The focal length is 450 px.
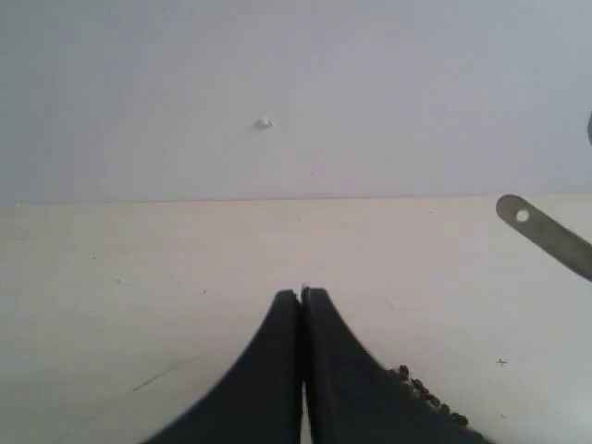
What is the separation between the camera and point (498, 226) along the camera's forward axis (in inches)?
28.08

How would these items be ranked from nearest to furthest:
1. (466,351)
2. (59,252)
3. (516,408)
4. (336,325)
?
(336,325) → (516,408) → (466,351) → (59,252)

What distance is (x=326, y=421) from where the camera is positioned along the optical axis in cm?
6.5

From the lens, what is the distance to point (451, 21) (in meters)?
0.665

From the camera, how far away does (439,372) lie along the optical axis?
40.9 centimetres

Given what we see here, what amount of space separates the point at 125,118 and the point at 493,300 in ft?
1.701

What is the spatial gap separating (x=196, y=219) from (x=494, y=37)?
0.517 metres

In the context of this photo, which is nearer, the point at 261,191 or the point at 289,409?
the point at 289,409

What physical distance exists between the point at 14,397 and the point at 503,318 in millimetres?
459

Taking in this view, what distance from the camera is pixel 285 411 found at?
0.066 meters

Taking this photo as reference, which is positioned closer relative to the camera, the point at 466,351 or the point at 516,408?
the point at 516,408

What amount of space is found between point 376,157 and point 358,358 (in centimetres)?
67.9

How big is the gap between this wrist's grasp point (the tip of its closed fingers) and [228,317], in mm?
347

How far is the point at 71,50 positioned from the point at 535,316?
0.626 meters

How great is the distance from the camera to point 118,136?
0.631m

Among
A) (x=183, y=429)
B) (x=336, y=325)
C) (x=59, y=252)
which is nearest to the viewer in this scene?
(x=183, y=429)

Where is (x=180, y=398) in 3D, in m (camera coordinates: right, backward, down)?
(-0.088, -0.357, 0.153)

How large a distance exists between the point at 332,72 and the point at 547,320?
417 mm

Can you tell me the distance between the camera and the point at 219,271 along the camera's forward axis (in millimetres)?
525

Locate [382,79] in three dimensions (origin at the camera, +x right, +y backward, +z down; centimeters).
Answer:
(13.2, -68.2, -18.3)

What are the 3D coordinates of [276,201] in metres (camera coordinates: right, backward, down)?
(-0.029, -0.728, 0.000)

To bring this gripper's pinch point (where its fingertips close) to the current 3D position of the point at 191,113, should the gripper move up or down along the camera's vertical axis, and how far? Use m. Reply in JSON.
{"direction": "up", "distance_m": 0.156}

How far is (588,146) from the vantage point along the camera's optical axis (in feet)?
2.695

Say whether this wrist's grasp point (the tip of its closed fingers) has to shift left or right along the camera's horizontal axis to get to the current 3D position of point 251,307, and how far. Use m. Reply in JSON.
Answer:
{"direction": "left", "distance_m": 0.046}

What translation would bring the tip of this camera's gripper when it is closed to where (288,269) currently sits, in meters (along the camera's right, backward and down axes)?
(-0.009, -0.421, 0.049)

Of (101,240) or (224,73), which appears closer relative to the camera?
(101,240)

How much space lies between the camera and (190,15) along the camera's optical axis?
584 millimetres
